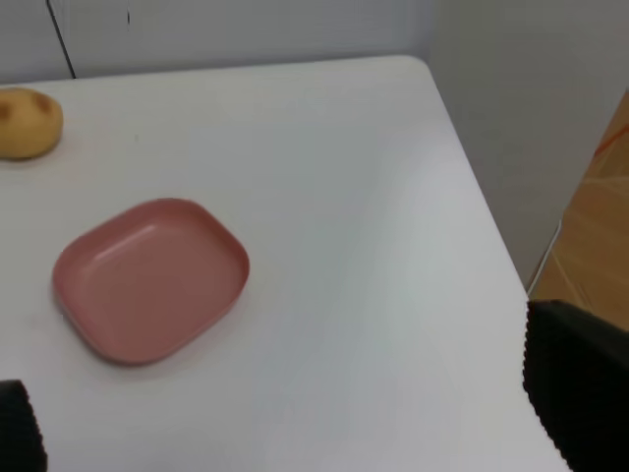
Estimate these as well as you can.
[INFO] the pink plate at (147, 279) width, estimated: 13.8 cm.
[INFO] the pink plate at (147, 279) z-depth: 47.7 cm.
